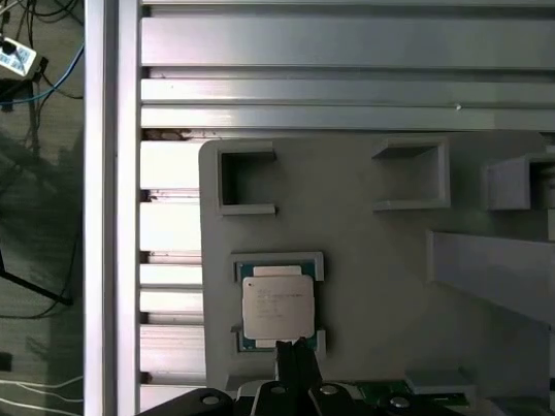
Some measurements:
point (504, 226) → the cpu at (278, 304) length ... 150 millimeters
point (58, 369) z distance from camera ... 1099 millimeters
point (58, 369) / the tray at (386, 288) distance ... 1151 millimeters
the tray at (386, 288) depth from viewpoint ... 255 millimeters
depth at point (552, 327) ... 131 millimeters
closest between point (73, 1) and the cpu at (278, 304) ... the cpu at (278, 304)
